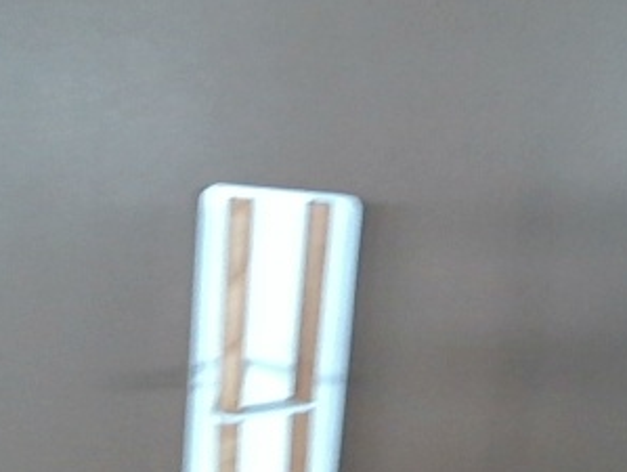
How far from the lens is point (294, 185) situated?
0.563 metres

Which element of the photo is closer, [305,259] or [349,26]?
[305,259]

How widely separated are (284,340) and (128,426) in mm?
129

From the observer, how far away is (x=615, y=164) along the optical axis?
0.560m

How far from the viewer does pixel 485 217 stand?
564 mm

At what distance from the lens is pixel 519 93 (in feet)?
1.825

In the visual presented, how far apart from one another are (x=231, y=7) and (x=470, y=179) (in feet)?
0.636

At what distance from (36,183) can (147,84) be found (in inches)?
3.94

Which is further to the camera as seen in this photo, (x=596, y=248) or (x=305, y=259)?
(x=596, y=248)

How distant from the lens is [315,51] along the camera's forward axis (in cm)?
55.6

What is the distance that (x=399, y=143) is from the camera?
1.837 feet

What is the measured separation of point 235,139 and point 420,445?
0.252 m

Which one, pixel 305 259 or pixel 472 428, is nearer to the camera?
pixel 305 259

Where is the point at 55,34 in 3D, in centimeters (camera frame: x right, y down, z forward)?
(-16.6, -12.8, 55.6)

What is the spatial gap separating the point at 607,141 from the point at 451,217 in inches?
4.64

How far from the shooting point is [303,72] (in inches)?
21.91

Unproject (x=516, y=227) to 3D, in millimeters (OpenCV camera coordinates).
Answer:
(142, -5, 564)

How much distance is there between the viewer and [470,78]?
556 mm

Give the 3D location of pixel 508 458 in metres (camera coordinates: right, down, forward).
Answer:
(0.144, 0.164, 0.578)

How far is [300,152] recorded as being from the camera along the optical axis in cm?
56.1

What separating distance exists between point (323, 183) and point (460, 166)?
94mm
